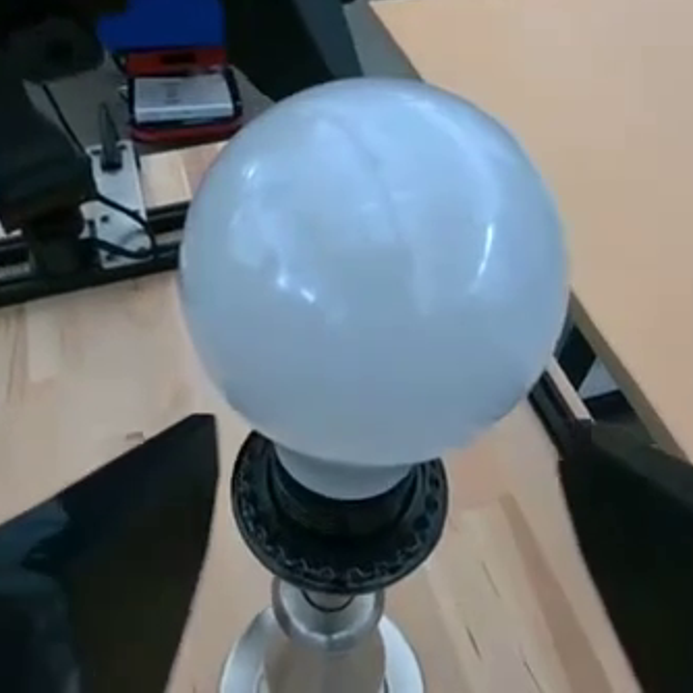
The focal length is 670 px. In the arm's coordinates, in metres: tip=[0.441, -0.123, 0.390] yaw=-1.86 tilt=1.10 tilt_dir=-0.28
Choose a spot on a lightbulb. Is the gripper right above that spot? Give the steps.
Lightbulb: at (374, 268)
Going straight down, the gripper lands at: (393, 437)
Error right in the image ≈ -0.004 m
Error up in the image ≈ 0.001 m
Image right, in the arm's axes = (cos(yaw), sin(yaw)) = (cos(-1.86), sin(-1.86)) = (-0.285, -0.958)
Image up, in the arm's axes = (-sin(yaw), cos(yaw)) = (0.958, -0.285)
Move = error right * image right + error up * image up = -0.004 * (-0.285, -0.958) + 0.001 * (0.958, -0.285) = (0.002, 0.004) m
Target = tip + move = (0.441, -0.123) + (0.002, 0.004) = (0.443, -0.119) m
Length of the move = sqrt(0.002^2 + 0.004^2) = 0.004 m
Lined up (within 0.02 m)? 0.004 < 0.02, so yes
